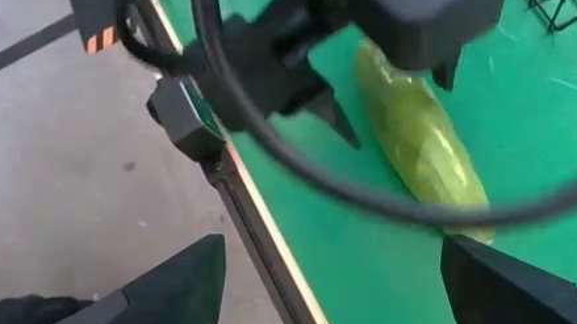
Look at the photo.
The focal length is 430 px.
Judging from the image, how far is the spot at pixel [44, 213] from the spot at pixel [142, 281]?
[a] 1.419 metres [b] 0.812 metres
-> [a] 1.419 metres
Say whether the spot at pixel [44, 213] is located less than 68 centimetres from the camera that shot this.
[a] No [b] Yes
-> [a] No
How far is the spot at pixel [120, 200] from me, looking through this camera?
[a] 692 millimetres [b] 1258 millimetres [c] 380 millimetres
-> [b] 1258 millimetres
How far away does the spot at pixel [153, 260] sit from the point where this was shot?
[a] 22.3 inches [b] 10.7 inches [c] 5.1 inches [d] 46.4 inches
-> [d] 46.4 inches
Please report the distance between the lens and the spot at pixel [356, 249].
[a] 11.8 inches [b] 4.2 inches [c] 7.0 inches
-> [a] 11.8 inches
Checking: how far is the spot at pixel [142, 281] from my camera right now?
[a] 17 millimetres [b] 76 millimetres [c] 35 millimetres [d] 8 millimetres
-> [b] 76 millimetres
